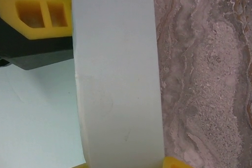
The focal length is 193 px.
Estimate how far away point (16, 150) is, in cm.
17.5
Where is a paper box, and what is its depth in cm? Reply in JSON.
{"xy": [118, 78], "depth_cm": 8.0}
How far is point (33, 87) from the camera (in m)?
0.18
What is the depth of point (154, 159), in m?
0.08
